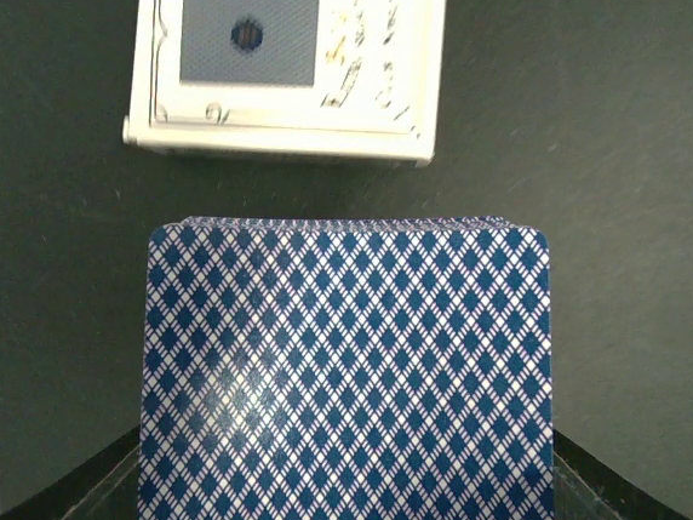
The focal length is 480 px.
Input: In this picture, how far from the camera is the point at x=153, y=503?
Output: 0.065 m
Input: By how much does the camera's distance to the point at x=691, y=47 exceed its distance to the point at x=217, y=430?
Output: 0.079 m
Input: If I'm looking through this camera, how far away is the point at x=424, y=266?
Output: 0.070 m
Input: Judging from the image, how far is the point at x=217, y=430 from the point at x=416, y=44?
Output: 0.114 m
